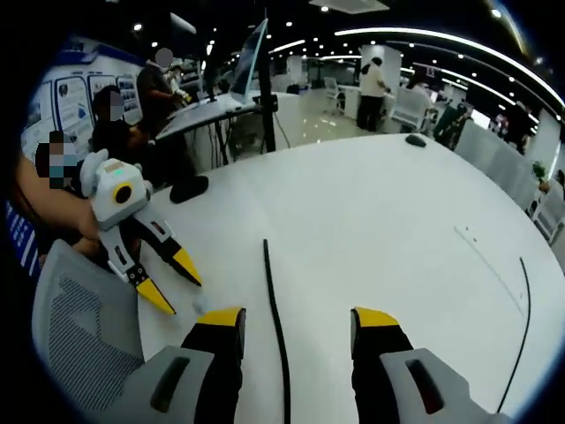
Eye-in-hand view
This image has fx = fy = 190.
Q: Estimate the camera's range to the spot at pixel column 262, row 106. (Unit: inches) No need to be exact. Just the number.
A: 20
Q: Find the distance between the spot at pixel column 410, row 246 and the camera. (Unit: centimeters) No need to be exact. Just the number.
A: 26
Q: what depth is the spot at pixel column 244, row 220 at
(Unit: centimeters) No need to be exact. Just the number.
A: 32
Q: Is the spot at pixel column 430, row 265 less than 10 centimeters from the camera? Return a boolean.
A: false
